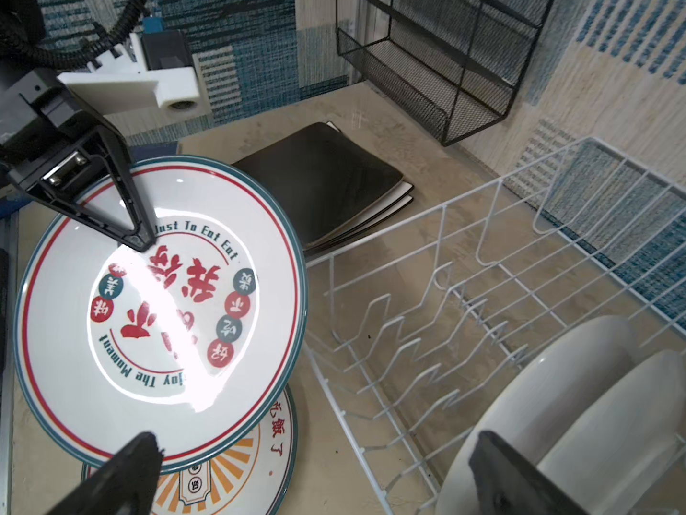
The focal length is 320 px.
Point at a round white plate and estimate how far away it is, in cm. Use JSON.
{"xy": [160, 339], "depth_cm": 22.9}
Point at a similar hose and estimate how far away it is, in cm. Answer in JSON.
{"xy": [106, 42], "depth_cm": 22.4}
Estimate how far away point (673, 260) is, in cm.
39.4
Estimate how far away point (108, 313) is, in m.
0.23
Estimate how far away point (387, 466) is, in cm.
31.2
